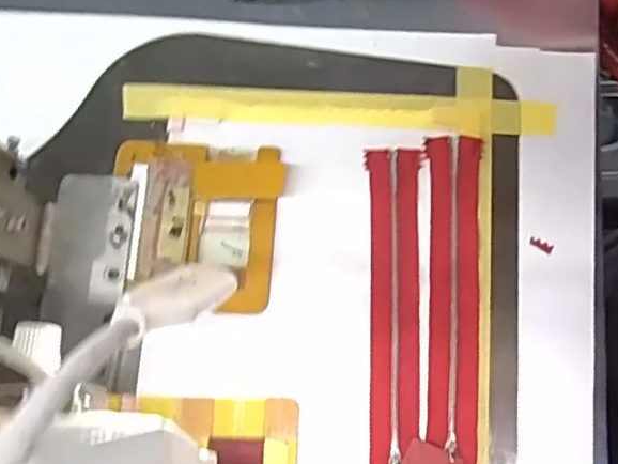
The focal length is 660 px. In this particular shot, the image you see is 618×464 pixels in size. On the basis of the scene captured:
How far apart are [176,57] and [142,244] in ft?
0.46

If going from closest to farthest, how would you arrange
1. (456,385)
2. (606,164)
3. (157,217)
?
1. (456,385)
2. (157,217)
3. (606,164)

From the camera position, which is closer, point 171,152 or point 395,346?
point 395,346

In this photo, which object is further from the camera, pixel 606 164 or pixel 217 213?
pixel 606 164

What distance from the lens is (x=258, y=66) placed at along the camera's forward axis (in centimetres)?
47.8

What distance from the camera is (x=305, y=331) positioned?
0.42 m

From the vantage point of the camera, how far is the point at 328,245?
433 mm

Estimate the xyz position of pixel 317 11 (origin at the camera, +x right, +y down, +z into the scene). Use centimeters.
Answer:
(0.7, -15.8, 48.3)

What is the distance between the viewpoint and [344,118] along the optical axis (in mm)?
458

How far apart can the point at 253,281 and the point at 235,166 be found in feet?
0.26

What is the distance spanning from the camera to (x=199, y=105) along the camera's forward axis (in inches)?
18.58

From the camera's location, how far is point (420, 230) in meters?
0.43

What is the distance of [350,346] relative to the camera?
41.6 cm

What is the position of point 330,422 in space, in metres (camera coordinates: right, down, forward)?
(0.014, 0.119, 0.404)

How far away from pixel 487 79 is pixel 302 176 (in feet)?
0.47

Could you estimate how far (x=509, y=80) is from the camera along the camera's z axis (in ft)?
1.47

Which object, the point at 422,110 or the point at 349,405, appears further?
the point at 422,110

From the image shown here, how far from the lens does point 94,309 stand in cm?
43.3

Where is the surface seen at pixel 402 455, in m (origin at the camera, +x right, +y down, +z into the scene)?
(0.057, 0.135, 0.386)

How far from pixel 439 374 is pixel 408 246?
8.6 cm

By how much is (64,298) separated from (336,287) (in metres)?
0.17

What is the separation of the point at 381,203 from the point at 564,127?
0.13 metres

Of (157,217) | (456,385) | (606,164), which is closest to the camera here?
(456,385)
